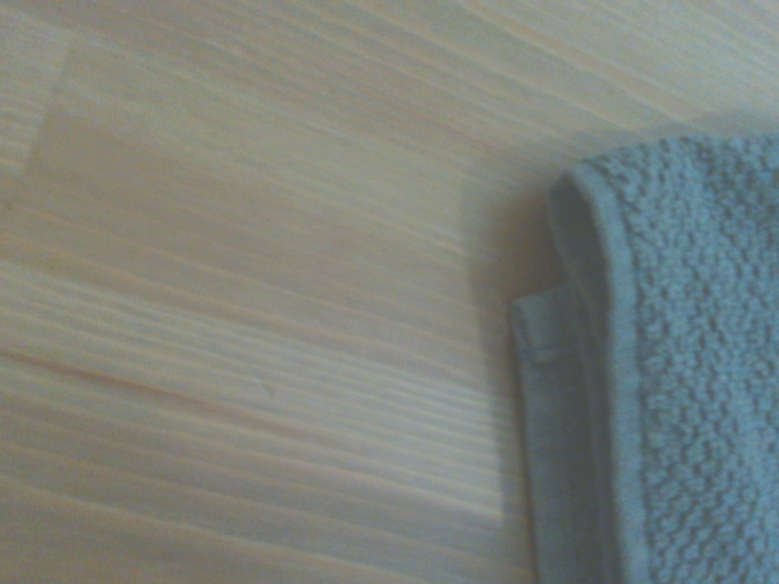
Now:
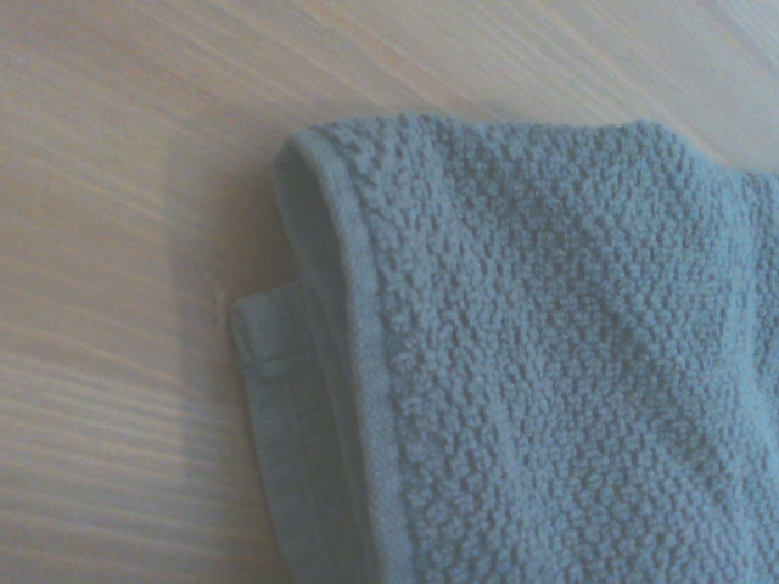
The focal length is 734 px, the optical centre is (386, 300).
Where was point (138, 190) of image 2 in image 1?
[442, 230]
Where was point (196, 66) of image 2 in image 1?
[482, 125]
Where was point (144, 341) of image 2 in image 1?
[450, 348]
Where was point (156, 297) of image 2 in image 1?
[458, 313]
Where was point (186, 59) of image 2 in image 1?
[474, 120]
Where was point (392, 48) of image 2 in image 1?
[644, 81]
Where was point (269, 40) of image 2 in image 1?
[538, 93]
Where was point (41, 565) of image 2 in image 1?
[389, 513]
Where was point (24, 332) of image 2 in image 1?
[372, 343]
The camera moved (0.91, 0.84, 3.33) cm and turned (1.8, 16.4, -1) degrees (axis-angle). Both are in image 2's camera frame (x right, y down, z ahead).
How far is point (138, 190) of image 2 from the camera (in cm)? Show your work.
Match in image 1: (442, 230)
Lens distortion: small
With the camera's turn undone = (442, 230) rotated by (-1.8, -16.4, 1) degrees = (231, 251)
Disparity in x = 231 - 138 = 93 px
Pixels from centre = 231 - 386 = -155 px
Depth = (focal length × move right - pixels from centre × move ahead) / disparity = (734 × 0.91 - (-155) × 3.33) / 93 = (667.94 - (-516.15)) / 93 = 1184.09 / 93 = 12.7 cm
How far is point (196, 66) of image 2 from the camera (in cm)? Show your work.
Match in image 1: (482, 125)
Lens distortion: small
With the camera's turn undone = (482, 125) rotated by (-1.8, -16.4, 1) degrees = (273, 149)
Disparity in y = 149 - 66 = 83 px
Pixels from centre = 149 - 300 = -151 px
Depth = (focal length × move down - pixels from centre × move ahead) / disparity = (734 × 0.84 - (-151) × 3.33) / 83 = (616.56 - (-502.83)) / 83 = 1119.39 / 83 = 13.5 cm
